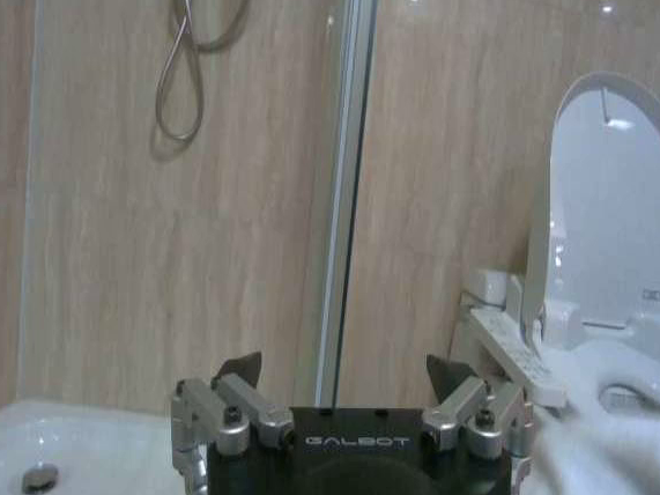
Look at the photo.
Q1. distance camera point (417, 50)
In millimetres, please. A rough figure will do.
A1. 1095

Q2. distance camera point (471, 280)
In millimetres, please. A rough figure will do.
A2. 1067

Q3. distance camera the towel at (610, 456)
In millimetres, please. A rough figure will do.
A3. 617

